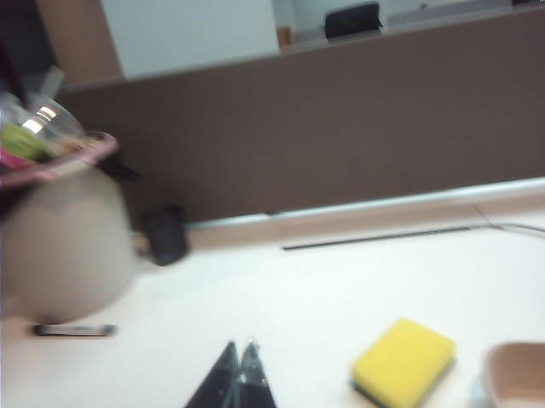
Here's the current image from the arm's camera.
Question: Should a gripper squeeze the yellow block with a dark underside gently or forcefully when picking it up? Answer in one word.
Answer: Gently

Question: Estimate the distance between the camera and the cleaning sponge at 404,363. [cm]
Answer: 40.8 centimetres

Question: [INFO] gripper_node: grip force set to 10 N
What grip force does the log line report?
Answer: The log line reports a grip force of 10 N.

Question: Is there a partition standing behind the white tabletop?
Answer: Yes, a dark brownish partition runs along the back of the tabletop.

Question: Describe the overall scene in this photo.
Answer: A white tabletop stands in front of a dark brownish partition, with what looks like an office beyond it. A large pale container filled with assorted items is on the left, and a yellow block and part of a tan object are on the right. The dark tips of a gripper show at the bottom edge.

Question: What is the range offset of the spot at 375,190 behind the point at 60,246 in cm?
Answer: 22.5 centimetres

Question: I want to know how far the dark marker pen at 76,330 is from the camera. [cm]
Answer: 59.8 centimetres

